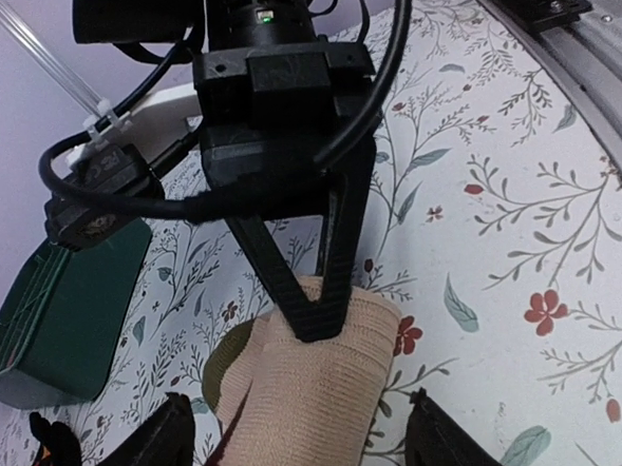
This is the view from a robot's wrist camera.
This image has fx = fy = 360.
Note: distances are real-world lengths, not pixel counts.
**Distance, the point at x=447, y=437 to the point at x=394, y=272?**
0.112 m.

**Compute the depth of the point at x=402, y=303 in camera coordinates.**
0.164 m.

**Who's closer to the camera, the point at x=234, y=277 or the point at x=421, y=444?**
The point at x=421, y=444.

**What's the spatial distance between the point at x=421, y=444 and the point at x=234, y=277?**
0.191 m.

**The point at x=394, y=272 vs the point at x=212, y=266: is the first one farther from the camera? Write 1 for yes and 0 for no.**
0

